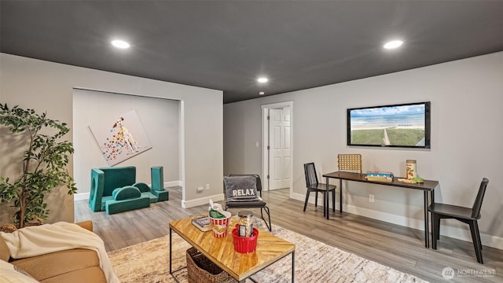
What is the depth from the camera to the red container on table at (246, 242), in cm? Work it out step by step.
Edges: (238, 225), (238, 252)
Physical size across the line of sight ~ 20.4 cm
Apparent size = 252 - 225 = 27 px
Focal length ~ 230 px
Distance = focal length * physical size / apparent size = 230 * 20.4 / 27 = 173.8 cm
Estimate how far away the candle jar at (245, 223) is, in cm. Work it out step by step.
Edges: (245, 210), (245, 237)
Physical size across the line of sight ~ 20.5 cm
Apparent size = 237 - 210 = 27 px
Distance = focal length * physical size / apparent size = 230 * 20.5 / 27 = 174.6 cm
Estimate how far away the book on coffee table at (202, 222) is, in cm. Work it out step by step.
Edges: (191, 223), (210, 223)
Physical size across the line of sight ~ 18.0 cm
Apparent size = 210 - 191 = 19 px
Distance = focal length * physical size / apparent size = 230 * 18.0 / 19 = 217.9 cm
